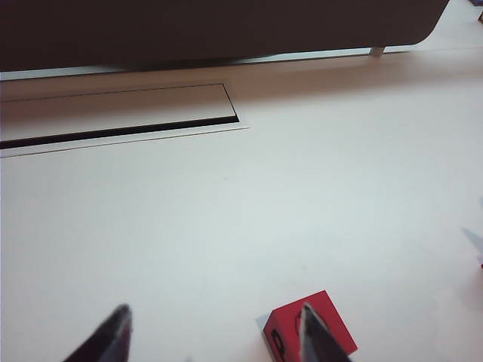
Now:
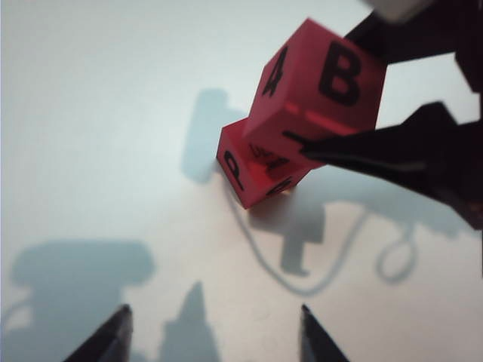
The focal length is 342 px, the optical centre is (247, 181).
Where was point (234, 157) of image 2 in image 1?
[281, 337]
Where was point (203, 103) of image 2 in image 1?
[254, 277]
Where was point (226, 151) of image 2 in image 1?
[274, 330]
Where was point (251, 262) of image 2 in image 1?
out of view
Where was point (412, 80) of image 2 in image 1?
[440, 264]
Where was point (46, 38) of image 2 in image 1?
[139, 218]
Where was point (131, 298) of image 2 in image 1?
out of view
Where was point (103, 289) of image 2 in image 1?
out of view
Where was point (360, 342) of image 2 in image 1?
out of view
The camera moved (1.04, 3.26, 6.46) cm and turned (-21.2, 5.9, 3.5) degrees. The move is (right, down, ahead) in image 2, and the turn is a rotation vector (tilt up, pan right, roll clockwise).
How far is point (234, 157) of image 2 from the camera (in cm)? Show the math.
In image 1: (281, 337)
Lens distortion: small
Without the rotation = (281, 337) rotated by (21.2, -5.9, -3.5) degrees = (249, 199)
Disparity in y = 199 − 157 = 42 px
Pixels from centre = 199 − 181 = 18 px
Depth = (focal length × move down − pixels from centre × move ahead) ÷ disparity = (342 × 3.26 − 18 × 6.46) ÷ 42 = (1114.92 − 116.28) ÷ 42 = 998.64 ÷ 42 = 23.8 cm
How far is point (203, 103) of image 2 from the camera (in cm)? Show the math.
In image 1: (254, 277)
Lens distortion: small
Without the rotation = (254, 277) rotated by (21.2, -5.9, -3.5) degrees = (221, 148)
Disparity in y = 148 − 103 = 45 px
Pixels from centre = 148 − 181 = -33 px
Depth = (focal length × move down − pixels from centre × move ahead) ÷ disparity = (342 × 3.26 − (-33) × 6.46) ÷ 45 = (1114.92 − (-213.18)) ÷ 45 = 1328.1 ÷ 45 = 29.5 cm
